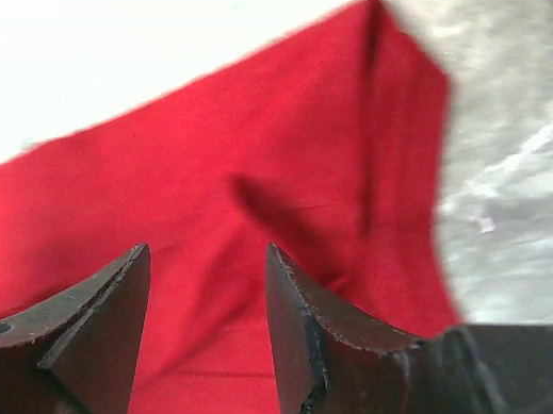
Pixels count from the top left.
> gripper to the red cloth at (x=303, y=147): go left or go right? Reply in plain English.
Right, judging by the image.
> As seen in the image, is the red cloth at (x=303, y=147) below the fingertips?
No.
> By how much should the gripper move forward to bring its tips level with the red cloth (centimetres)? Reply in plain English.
The red cloth: 8.6 cm.
